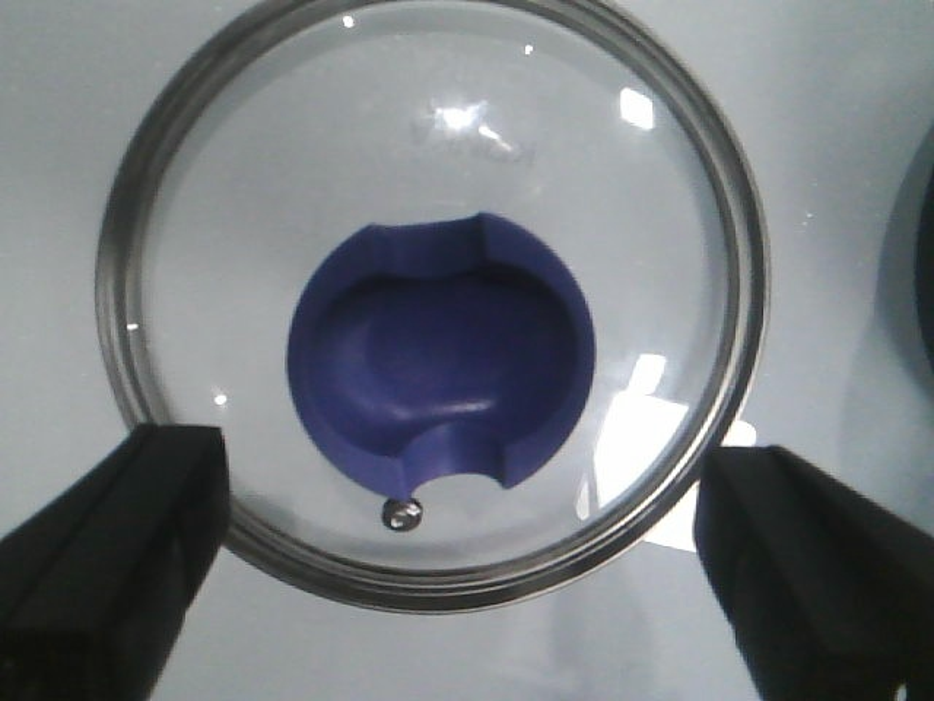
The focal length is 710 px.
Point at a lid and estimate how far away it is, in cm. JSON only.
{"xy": [429, 247], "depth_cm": 13.5}
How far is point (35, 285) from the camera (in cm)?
18.9
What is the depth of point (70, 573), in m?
0.073
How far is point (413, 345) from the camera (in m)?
0.145
